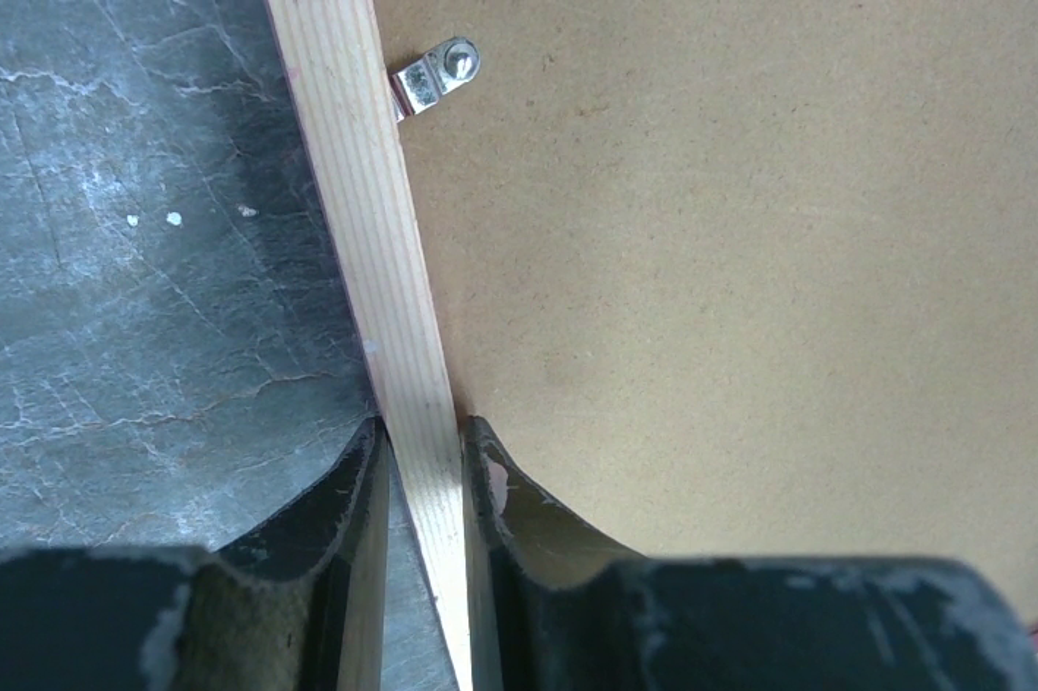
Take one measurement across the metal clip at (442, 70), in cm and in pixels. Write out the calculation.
Physical size ~ 1.8 cm
Opposite edges: (395, 100), (476, 50)
Apparent size = sqrt((476 - 395)**2 + (100 - 50)**2) = 95 px
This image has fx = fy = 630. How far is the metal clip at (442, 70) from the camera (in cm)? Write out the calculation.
Distance from the camera = focal length * physical size / apparent size = 630 * 1.8 / 95 = 11.9 cm
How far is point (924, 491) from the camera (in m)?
0.22
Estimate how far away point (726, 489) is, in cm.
19.4
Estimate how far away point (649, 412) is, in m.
0.17
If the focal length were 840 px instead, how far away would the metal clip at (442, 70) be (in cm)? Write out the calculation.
Distance from the camera = focal length * physical size / apparent size = 840 * 1.8 / 95 = 15.9 cm
